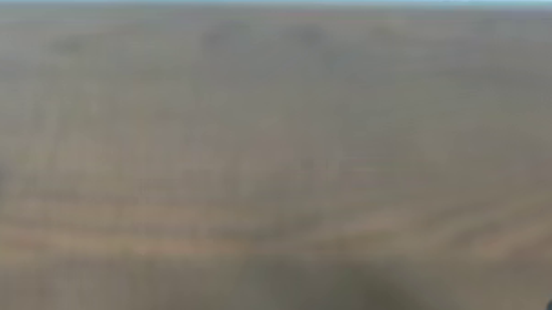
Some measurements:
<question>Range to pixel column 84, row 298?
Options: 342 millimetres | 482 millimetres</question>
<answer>342 millimetres</answer>
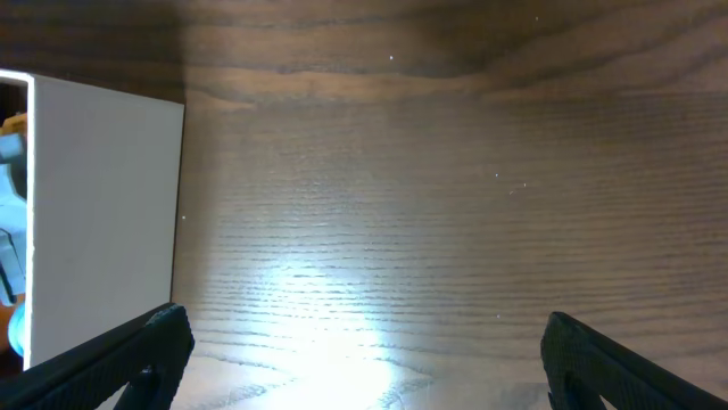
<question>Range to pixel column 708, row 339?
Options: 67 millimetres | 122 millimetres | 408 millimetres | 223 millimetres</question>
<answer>223 millimetres</answer>
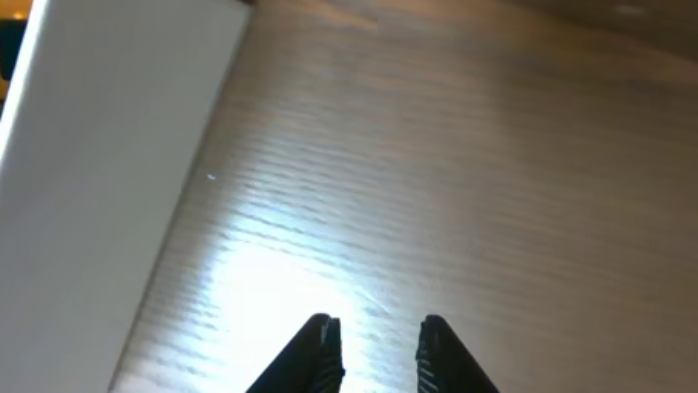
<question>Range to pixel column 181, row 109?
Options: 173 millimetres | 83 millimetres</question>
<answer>173 millimetres</answer>
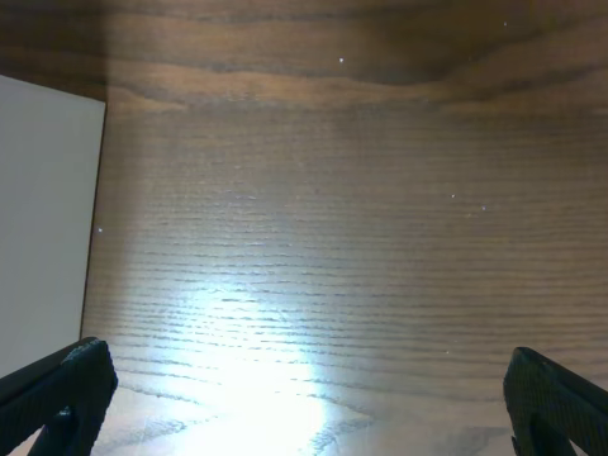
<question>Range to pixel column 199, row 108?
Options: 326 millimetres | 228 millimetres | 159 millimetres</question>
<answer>228 millimetres</answer>
